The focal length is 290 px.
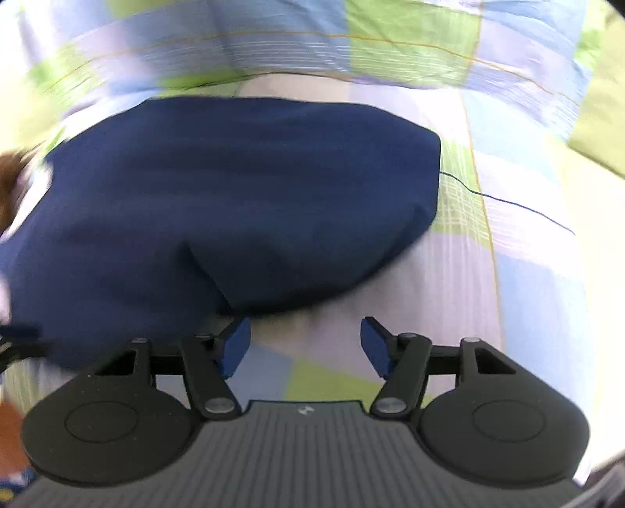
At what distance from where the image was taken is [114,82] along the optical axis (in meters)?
0.388

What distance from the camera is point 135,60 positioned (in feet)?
1.104

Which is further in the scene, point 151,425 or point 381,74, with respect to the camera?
point 381,74

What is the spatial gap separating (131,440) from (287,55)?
41.0cm

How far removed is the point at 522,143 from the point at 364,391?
42.5cm

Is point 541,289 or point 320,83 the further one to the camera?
point 320,83

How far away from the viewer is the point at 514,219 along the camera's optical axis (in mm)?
285

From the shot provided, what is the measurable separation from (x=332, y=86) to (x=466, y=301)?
0.323 metres

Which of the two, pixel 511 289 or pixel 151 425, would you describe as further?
pixel 511 289

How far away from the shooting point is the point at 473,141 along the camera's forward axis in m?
0.336

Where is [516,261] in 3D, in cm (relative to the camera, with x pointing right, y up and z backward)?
(23.2, -0.7, -26.0)

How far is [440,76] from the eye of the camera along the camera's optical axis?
11.97 inches

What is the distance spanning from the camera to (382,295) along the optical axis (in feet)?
0.794

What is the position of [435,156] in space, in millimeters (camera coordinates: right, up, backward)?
(152, 115, -305)

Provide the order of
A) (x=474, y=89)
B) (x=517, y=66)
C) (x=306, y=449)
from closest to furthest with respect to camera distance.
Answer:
(x=306, y=449)
(x=517, y=66)
(x=474, y=89)

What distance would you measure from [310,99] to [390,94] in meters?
0.114

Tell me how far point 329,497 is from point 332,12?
388 millimetres

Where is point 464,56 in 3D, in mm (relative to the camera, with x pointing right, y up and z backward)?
(198, 248, -261)

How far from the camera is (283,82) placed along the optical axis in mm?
366

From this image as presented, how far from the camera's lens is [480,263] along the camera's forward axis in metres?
0.257

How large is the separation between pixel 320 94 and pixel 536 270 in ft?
1.194

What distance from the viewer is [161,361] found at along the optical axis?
0.257 ft

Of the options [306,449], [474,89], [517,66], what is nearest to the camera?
[306,449]
